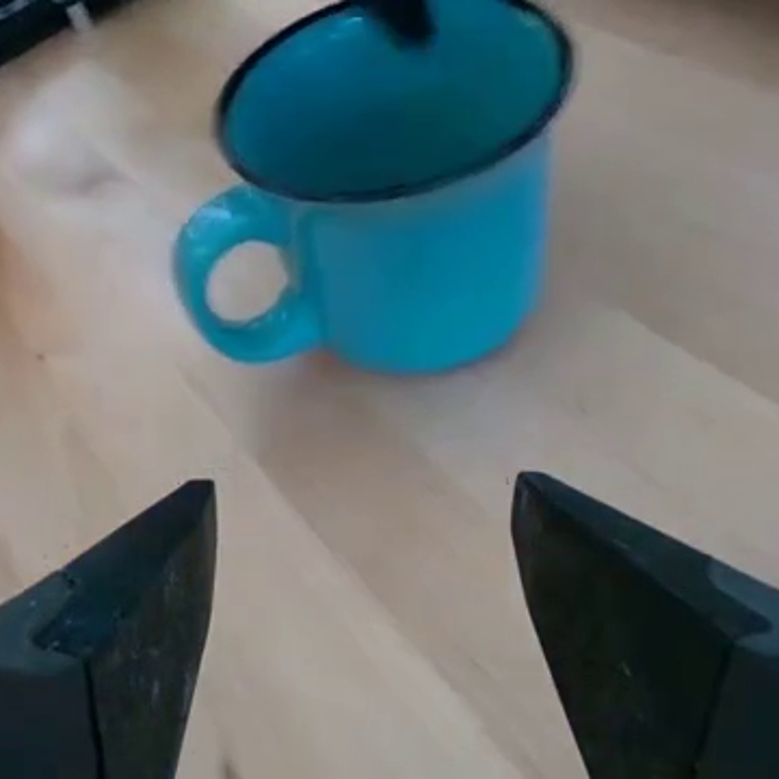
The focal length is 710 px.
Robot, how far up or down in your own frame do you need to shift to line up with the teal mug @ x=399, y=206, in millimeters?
35 millimetres up.
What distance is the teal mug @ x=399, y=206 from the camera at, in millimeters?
193 millimetres.
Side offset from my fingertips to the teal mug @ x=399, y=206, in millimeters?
17 millimetres to the right.
